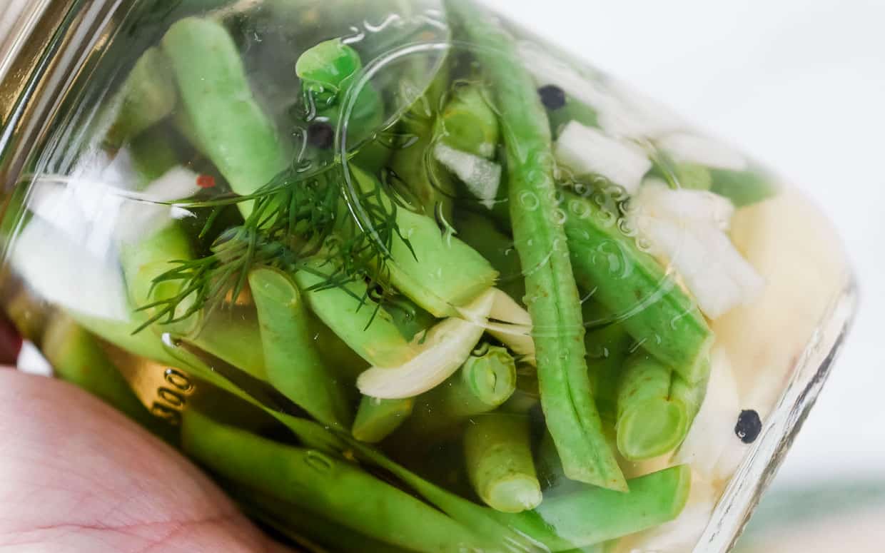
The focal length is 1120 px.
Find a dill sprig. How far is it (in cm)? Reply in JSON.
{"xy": [287, 243], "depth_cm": 19.8}
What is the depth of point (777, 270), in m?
0.229
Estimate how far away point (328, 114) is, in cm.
21.0
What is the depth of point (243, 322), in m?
0.204
